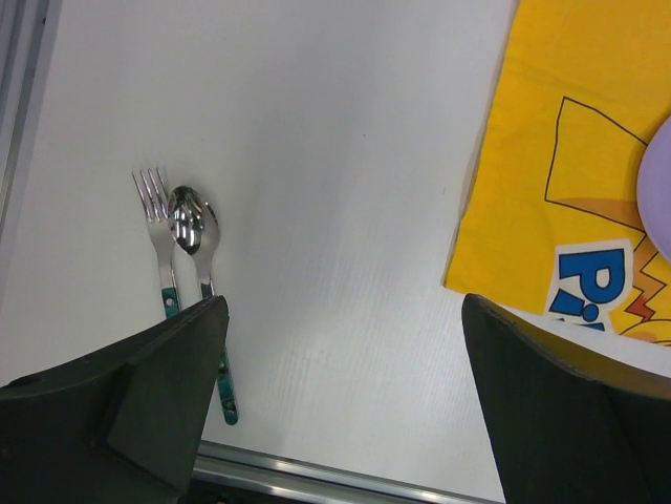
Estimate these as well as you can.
What's the distance from my viewpoint to the surface at (x=440, y=228), in centimetres? 36.6 cm
Say the depth of the surface at (x=403, y=182). Report lengths in centimetres. 36.1 cm
Estimate the real-world distance between the surface at (x=249, y=144) and the surface at (x=403, y=182). Report lengths in centimetres. 13.8 cm
